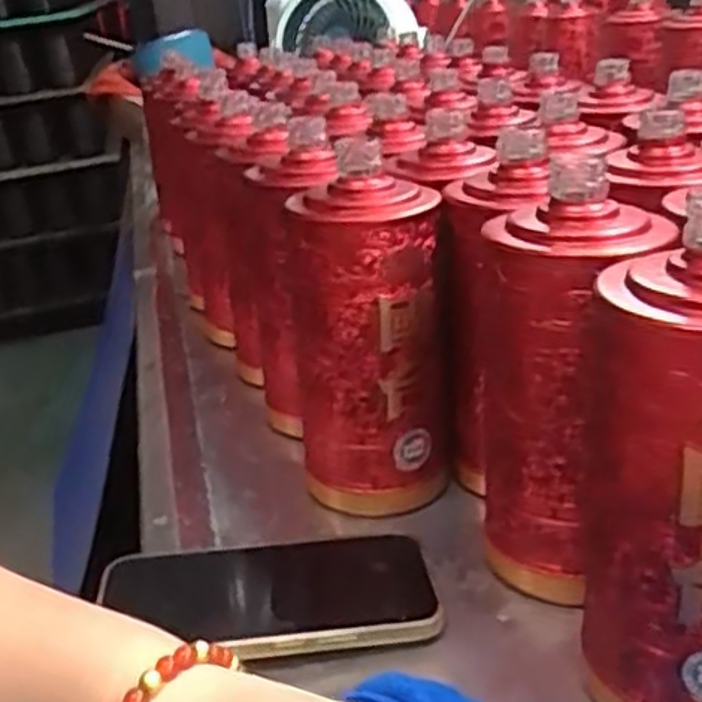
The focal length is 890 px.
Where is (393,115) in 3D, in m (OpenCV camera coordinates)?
(0.031, -0.171, 0.641)

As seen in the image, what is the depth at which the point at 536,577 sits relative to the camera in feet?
1.41

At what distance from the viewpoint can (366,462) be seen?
1.614ft

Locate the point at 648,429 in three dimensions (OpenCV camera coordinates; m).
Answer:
(0.100, 0.026, 0.300)

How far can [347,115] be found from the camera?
71.6 centimetres

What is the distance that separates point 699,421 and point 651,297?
0.145 feet

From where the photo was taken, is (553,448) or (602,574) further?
(553,448)

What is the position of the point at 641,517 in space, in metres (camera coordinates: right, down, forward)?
(0.103, 0.059, 0.317)

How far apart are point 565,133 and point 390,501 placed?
282mm

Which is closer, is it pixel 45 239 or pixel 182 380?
pixel 182 380

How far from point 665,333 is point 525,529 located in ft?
0.55

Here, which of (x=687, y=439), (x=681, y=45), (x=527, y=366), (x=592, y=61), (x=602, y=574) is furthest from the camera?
(x=592, y=61)

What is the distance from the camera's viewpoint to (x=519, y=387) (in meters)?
0.40

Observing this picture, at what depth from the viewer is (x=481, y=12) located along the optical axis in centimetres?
158.2

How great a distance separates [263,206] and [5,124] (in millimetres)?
2218

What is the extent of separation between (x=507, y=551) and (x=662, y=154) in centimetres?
24.4

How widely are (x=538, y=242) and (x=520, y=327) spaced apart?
38mm

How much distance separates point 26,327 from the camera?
2.66 metres

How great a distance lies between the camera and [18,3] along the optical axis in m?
2.35

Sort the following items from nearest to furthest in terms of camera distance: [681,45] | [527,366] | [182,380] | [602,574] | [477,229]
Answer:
[602,574], [527,366], [477,229], [182,380], [681,45]

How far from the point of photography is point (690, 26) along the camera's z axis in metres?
1.04

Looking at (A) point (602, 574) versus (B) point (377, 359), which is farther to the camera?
(B) point (377, 359)

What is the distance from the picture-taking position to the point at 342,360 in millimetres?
470
